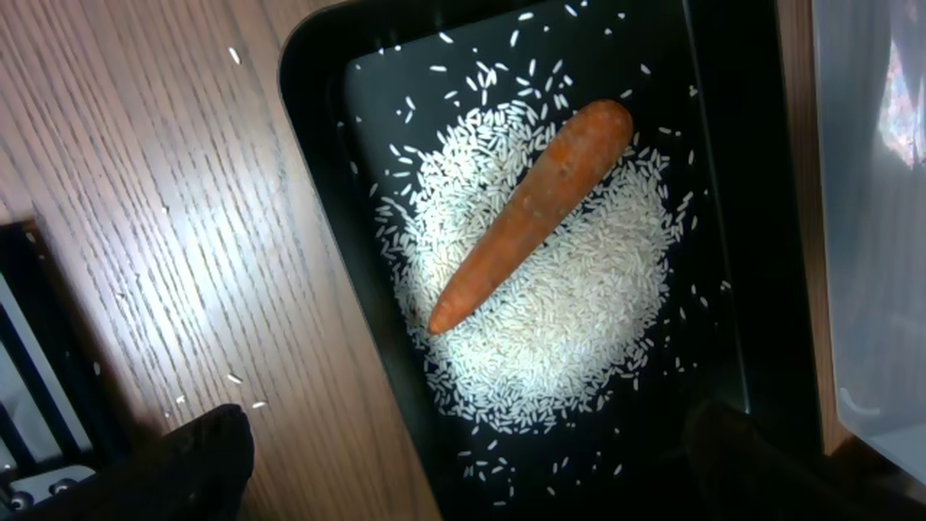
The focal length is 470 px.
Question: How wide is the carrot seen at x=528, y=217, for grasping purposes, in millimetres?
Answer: 23 millimetres

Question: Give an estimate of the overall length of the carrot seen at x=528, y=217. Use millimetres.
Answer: 130 millimetres

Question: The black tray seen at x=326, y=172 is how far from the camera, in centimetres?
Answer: 19.4 centimetres

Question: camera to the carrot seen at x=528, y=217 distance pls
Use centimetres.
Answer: 20.2 centimetres

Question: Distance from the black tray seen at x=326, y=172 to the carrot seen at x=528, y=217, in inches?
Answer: 3.4 inches

